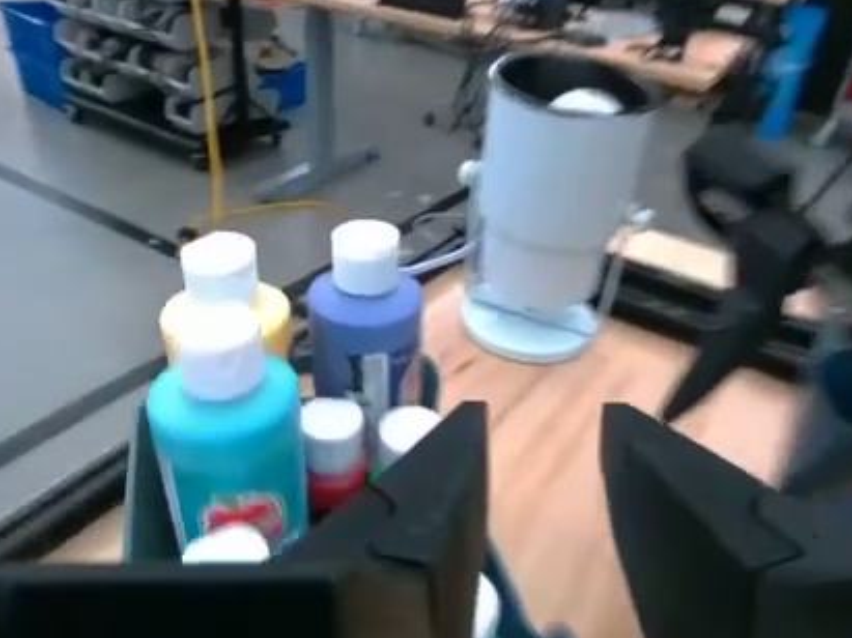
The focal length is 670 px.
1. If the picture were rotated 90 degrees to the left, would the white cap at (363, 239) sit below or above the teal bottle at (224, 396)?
above
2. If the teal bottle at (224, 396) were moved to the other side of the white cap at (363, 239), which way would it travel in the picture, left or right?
right
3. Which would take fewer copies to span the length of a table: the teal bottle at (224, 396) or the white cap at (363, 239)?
the teal bottle
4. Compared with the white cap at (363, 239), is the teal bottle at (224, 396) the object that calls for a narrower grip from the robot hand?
no
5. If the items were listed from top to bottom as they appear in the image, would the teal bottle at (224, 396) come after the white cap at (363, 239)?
yes
